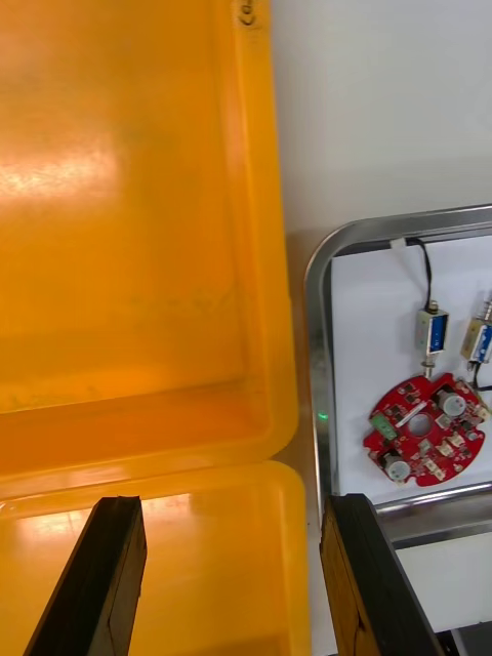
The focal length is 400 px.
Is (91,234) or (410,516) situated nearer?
(91,234)

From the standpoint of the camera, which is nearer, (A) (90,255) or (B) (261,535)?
(A) (90,255)

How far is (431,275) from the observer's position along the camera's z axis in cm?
27.9

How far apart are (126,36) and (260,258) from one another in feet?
0.48

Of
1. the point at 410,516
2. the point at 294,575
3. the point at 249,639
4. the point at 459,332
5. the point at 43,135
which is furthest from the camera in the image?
the point at 249,639

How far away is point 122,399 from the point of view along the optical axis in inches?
11.06

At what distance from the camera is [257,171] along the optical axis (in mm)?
186

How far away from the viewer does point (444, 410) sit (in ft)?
0.95

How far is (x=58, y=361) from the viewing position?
10.61 inches

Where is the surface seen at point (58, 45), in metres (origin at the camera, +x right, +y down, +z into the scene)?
(-0.097, -0.149, 0.218)

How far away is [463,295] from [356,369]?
3.68 inches

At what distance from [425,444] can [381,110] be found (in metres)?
0.24

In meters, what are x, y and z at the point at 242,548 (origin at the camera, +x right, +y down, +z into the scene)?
(0.005, 0.193, 0.335)

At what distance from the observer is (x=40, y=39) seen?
8.50 inches

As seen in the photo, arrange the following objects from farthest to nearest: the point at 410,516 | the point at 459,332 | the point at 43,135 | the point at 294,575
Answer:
the point at 410,516, the point at 459,332, the point at 294,575, the point at 43,135

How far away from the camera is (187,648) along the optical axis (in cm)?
36.1

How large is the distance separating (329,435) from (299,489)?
0.05 m

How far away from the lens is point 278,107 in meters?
0.24

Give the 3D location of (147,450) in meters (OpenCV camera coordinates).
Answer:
(-0.050, 0.075, 0.227)

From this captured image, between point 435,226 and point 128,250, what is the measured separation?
0.19 meters

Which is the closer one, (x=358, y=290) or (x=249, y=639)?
(x=358, y=290)

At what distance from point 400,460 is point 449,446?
0.141 feet

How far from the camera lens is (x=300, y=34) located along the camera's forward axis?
0.758 ft
